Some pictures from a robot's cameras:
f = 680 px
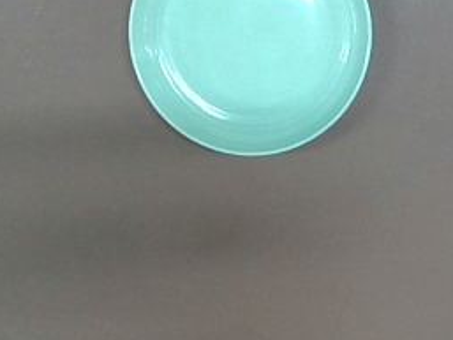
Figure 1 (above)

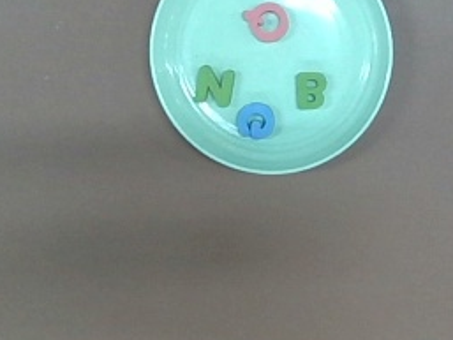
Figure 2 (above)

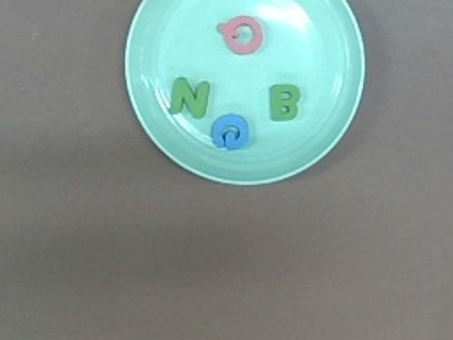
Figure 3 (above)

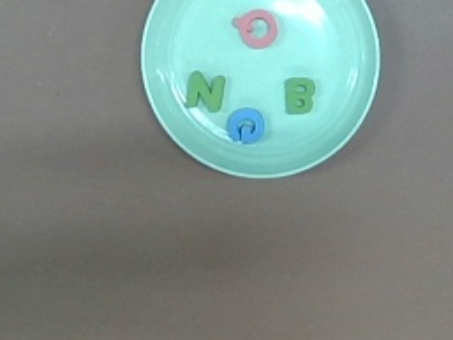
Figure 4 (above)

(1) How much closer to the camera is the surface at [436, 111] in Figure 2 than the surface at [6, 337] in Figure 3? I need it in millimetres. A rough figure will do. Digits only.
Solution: 97
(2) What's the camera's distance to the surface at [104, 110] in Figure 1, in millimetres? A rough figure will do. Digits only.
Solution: 609
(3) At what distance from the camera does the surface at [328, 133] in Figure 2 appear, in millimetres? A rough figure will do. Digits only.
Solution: 569
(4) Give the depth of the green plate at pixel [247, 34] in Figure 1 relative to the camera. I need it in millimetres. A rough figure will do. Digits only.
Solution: 573
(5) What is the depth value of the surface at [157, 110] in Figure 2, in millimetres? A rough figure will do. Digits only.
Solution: 599
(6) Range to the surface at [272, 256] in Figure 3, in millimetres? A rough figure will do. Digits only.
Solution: 618
